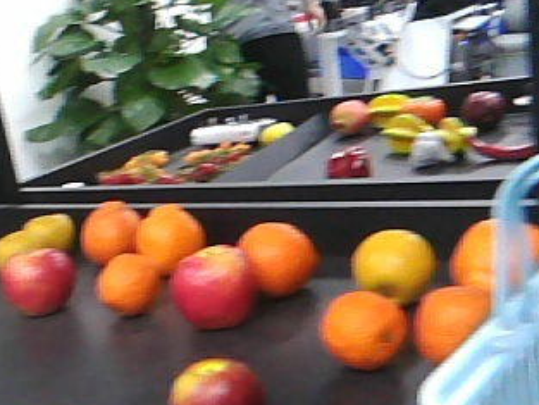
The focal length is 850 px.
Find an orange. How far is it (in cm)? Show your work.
Pixel: (284, 259)
Edges: (265, 223), (299, 289)
Size in pixels = √((299 − 265)² + (289 − 223)²) = 74 px
Physical size ≈ 8.8 cm
Distance = focal length × physical size ÷ size in pixels = 850 × 8.8 ÷ 74 = 101.1 cm
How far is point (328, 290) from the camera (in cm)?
102.1
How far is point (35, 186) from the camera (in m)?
1.721
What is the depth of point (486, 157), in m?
1.423
